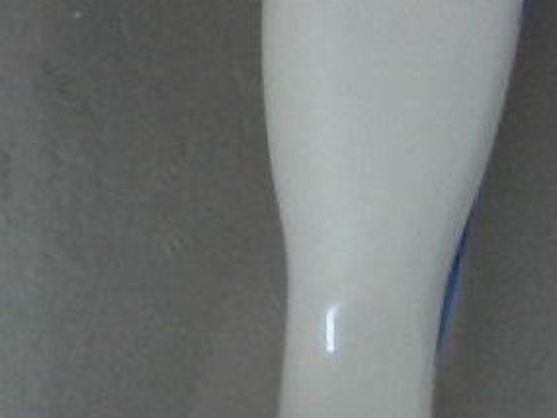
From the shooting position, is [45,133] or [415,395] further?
[45,133]

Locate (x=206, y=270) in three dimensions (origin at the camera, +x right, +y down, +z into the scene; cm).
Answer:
(-1.5, 1.3, 19.2)

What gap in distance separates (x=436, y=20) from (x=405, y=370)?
5.0cm

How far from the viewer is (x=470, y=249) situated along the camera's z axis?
0.616 feet

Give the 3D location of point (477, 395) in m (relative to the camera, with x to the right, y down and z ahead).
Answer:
(0.043, 0.040, 0.192)

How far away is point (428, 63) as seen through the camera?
13.0 cm

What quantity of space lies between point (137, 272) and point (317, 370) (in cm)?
7.2

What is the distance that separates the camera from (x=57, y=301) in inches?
7.64

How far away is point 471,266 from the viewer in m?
0.188

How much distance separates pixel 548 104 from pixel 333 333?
3.14 inches

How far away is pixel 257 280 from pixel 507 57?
3.10 inches

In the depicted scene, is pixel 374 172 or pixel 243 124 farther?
pixel 243 124

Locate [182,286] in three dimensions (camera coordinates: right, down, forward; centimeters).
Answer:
(-2.0, 1.7, 19.2)

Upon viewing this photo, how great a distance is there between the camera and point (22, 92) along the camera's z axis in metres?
0.188

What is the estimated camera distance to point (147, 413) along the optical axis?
19.7 cm

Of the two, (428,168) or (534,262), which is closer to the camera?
(428,168)

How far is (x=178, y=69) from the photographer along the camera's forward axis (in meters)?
0.186

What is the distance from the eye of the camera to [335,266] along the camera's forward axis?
0.431ft

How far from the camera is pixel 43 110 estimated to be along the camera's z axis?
18.9 cm

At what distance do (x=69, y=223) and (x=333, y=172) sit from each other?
0.081 meters

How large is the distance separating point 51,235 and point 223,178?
39 mm
